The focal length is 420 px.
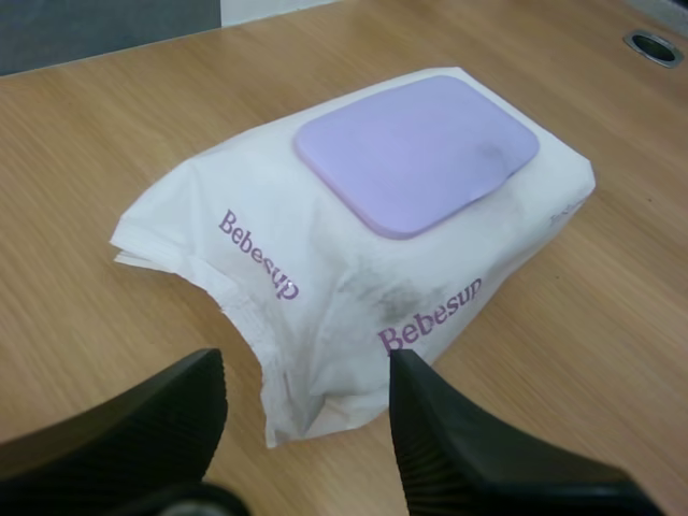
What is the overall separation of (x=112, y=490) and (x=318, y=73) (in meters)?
0.311

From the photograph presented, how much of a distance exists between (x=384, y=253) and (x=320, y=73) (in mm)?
225

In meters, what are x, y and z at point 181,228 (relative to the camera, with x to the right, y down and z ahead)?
(-0.069, -0.012, 0.170)

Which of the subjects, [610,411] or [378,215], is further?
[610,411]

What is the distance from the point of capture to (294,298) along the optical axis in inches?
5.85

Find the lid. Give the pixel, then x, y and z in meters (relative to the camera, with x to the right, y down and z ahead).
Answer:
(419,151), at (0.028, -0.044, 0.173)

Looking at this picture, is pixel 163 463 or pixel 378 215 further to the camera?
pixel 378 215

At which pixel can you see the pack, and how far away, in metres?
(321,321), 0.144 metres

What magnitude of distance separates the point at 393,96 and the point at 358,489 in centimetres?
17.3

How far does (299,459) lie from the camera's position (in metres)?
0.171

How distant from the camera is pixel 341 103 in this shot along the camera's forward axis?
7.52 inches

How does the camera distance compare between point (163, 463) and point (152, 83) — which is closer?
point (163, 463)

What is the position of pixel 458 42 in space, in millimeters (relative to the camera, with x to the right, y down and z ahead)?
(103, -208, 402)

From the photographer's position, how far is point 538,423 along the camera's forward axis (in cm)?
20.3

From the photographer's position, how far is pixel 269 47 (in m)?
0.326

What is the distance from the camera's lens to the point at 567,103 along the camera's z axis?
384 millimetres

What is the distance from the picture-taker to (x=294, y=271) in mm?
150

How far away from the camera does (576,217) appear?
0.971ft

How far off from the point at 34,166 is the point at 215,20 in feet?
0.582
